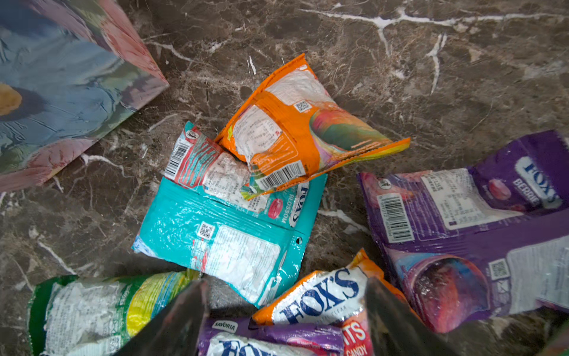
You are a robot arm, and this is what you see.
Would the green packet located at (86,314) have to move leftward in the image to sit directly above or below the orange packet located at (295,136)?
no
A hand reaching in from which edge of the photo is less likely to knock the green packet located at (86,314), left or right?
right
